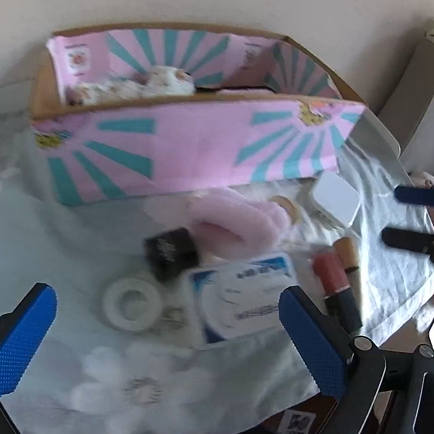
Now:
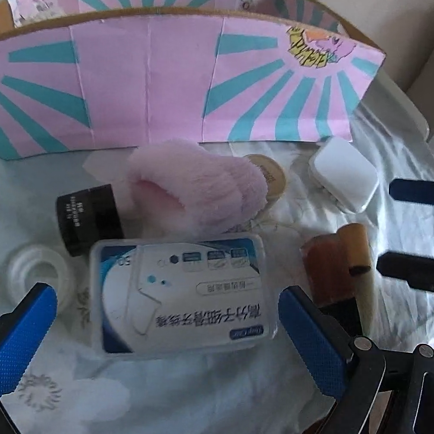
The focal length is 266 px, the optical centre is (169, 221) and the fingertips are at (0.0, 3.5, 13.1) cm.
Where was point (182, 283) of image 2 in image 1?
[247, 290]
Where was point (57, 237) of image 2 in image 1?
[141, 269]
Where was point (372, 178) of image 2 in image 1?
[355, 199]
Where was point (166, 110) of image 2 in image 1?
[208, 163]
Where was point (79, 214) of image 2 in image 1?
[171, 252]
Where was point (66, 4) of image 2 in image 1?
[97, 54]
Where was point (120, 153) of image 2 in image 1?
[172, 198]
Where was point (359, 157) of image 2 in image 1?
[344, 184]
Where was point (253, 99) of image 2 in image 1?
[270, 152]
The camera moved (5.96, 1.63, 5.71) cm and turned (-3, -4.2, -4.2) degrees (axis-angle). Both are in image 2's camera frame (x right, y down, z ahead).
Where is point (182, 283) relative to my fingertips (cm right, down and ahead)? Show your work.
In image 1: (247, 290)
Lens distortion: too large to triangulate
Depth by eye ≈ 12.2 cm
Right of the camera = (x - centre x) × depth / focal length = (182 - 169) × 12.2 / 266 = 0.6 cm
Down from the camera = (y - centre y) × depth / focal length = (283 - 221) × 12.2 / 266 = 2.8 cm
From the fingertips = (right, down, depth) - fingertips = (0.6, 2.8, 12.2) - (0.0, 3.5, 13.1) = (0.6, -0.7, -0.9) cm
Between the fingers? yes
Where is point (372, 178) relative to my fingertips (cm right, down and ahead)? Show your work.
In image 1: (355, 199)
Lens distortion: too large to triangulate
Depth by eye ≈ 16.6 cm
Right of the camera ≈ 16.4 cm
Down from the camera ≈ -3.5 cm
From the fingertips = (right, down, depth) - fingertips = (16.4, -3.5, 16.6) - (0.0, 3.5, 13.1) = (16.4, -7.0, 3.5) cm
Between the fingers? no
